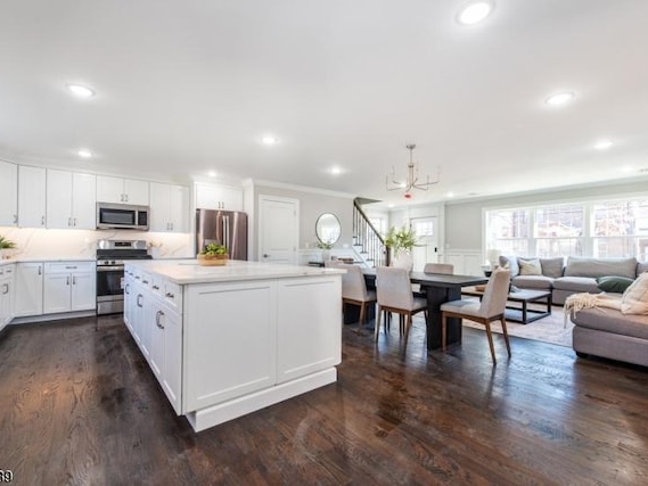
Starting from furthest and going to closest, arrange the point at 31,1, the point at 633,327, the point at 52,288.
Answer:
the point at 52,288 > the point at 633,327 > the point at 31,1

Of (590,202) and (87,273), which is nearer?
(87,273)

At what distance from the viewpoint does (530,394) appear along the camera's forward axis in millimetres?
2367

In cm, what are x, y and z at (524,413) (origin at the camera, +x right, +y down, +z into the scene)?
(131, 112, 209)

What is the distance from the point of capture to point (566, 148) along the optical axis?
4127 mm

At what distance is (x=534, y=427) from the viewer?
6.33 ft

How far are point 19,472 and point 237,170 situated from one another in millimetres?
4313

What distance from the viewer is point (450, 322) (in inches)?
142

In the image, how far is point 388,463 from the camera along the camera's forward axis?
158 cm

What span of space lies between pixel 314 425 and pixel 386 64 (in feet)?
8.01

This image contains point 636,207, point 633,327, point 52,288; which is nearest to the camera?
point 633,327

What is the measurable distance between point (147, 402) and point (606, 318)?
13.0 ft

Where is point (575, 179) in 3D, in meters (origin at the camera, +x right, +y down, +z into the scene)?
(4.72, -1.20, 6.03)

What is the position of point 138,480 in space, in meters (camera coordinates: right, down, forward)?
(-0.86, 1.10, 1.43)

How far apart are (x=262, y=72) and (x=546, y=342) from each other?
13.4 ft

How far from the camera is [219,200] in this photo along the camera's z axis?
5727 millimetres

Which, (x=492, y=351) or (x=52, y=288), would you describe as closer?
(x=492, y=351)

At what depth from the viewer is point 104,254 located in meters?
4.74

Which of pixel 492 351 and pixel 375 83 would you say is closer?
pixel 375 83

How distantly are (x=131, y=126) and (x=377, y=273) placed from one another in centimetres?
310

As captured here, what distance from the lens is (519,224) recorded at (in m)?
7.65

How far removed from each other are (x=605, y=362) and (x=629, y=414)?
116 cm

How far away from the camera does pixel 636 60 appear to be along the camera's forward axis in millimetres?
2193
